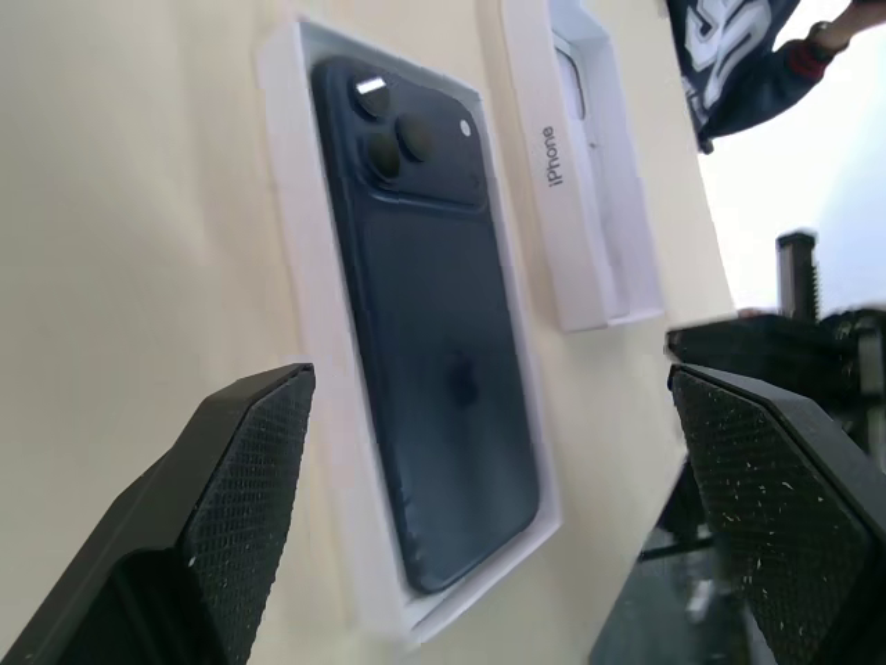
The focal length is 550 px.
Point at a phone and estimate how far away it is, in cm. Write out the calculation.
Location: (402, 142)
Edges: (389, 72), (473, 568)
Apparent span = sqrt((473 - 389)^2 + (568 - 72)^2) = 503 px
Actual span: about 15.6 cm
Depth = focal length * actual span / apparent span = 550 * 15.6 / 503 = 17.1 cm
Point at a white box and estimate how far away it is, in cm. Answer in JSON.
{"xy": [398, 615], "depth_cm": 14.6}
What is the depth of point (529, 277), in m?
0.287
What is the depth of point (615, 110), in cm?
36.4
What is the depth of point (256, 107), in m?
0.159
